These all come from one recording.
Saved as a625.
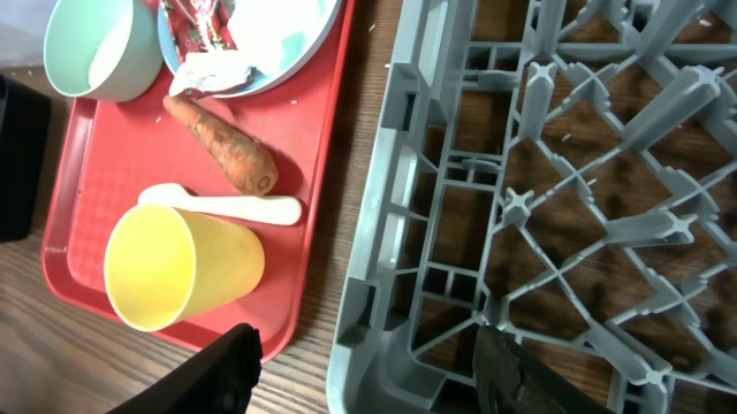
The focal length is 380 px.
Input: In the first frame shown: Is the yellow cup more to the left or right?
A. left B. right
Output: A
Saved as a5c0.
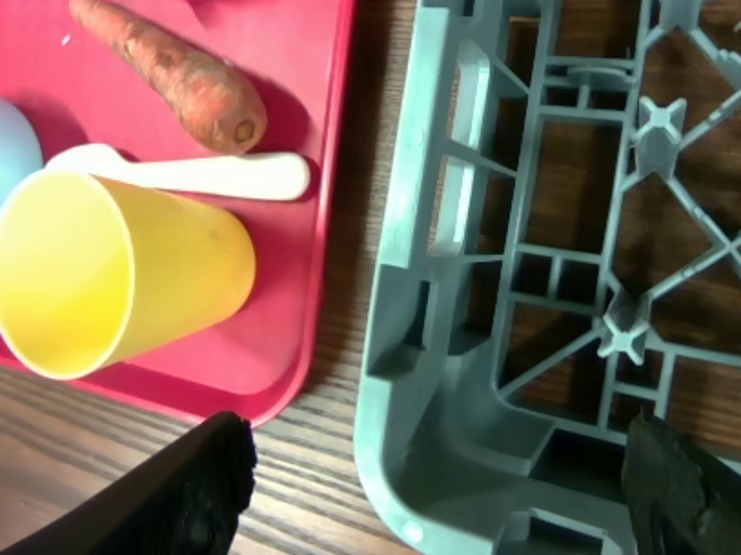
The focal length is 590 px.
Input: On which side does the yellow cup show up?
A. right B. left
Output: B
